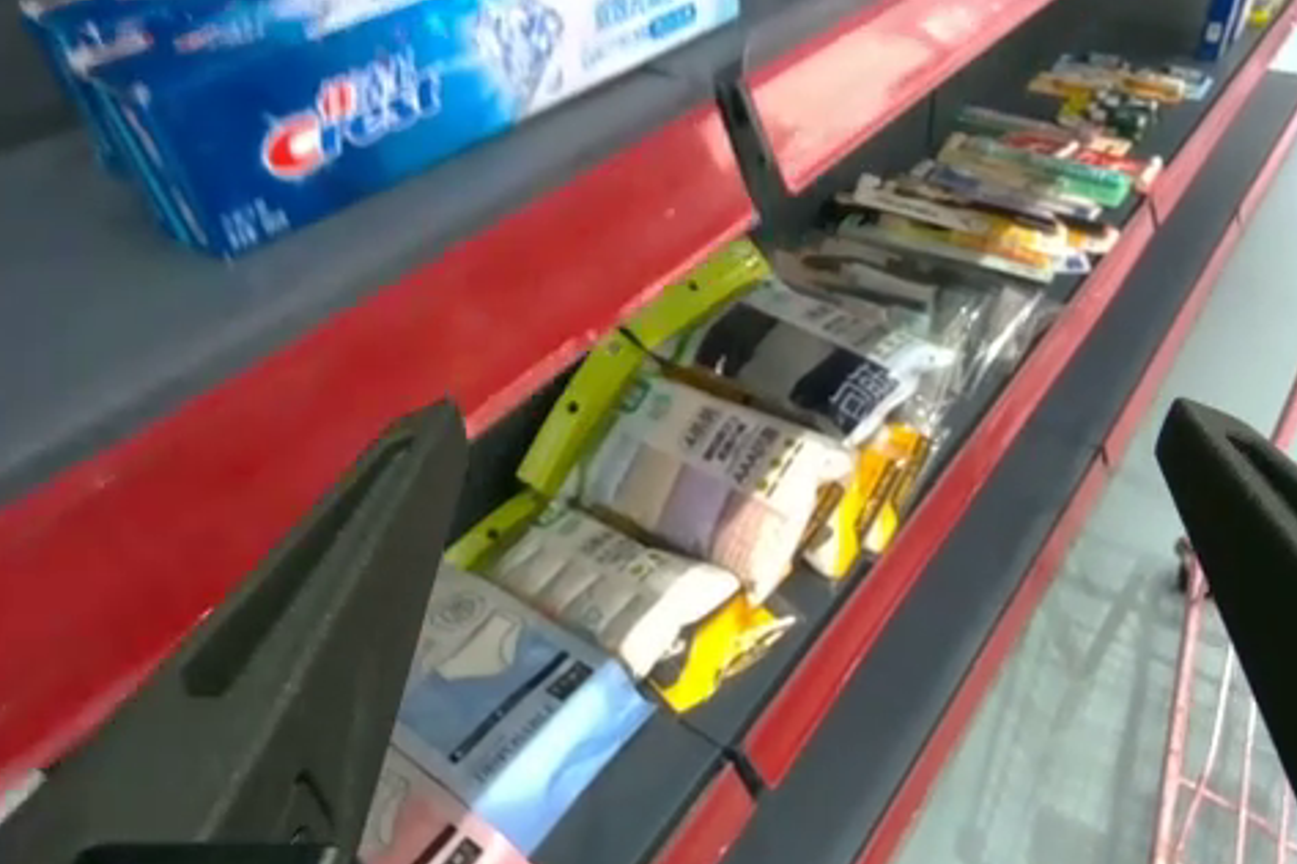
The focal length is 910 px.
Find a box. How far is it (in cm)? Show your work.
Location: (522, 711)
Edge pixels: (434, 775), (559, 625)
Size in the image = √((559 − 434)² + (775 − 625)²) = 195 px
Physical size ≈ 11.5 cm
Distance from the camera = focal length × physical size / size in the image = 910 × 11.5 / 195 = 53.7 cm
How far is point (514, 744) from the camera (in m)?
0.529
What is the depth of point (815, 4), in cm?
31.7
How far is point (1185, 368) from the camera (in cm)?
164.7
